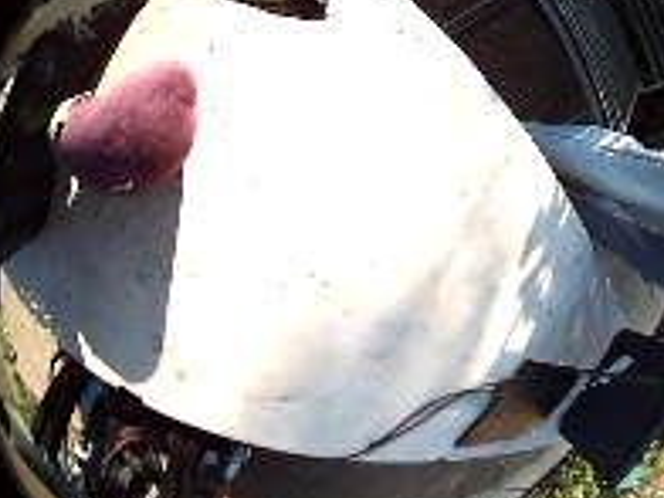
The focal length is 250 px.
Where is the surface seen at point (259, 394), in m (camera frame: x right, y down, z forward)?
(-0.101, 0.178, 0.304)

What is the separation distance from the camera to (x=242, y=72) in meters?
0.21

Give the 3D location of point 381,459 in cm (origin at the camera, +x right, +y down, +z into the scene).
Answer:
(6.1, 39.2, 39.1)

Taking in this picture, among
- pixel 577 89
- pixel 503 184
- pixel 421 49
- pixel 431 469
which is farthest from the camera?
pixel 431 469

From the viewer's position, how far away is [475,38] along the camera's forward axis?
0.63m

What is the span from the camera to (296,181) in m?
0.24

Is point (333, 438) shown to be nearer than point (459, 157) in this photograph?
No

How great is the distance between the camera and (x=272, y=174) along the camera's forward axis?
0.771ft

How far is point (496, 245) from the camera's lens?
0.28 m

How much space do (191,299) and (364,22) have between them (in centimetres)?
32.3

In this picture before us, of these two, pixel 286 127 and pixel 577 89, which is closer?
pixel 286 127

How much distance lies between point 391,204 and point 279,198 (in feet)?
0.36

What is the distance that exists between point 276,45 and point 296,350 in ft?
1.01

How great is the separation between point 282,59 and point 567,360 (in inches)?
30.35

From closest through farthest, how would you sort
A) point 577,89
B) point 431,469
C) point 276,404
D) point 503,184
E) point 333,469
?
point 503,184 < point 276,404 < point 577,89 < point 333,469 < point 431,469

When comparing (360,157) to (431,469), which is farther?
(431,469)

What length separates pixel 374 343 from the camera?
297 mm

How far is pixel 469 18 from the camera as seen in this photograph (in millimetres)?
575

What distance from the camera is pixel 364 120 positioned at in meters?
0.23

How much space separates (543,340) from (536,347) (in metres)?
0.02

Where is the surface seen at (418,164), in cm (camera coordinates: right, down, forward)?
(8.5, -8.8, 24.5)

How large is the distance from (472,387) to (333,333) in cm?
27.4

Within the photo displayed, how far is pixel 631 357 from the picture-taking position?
1.178ft
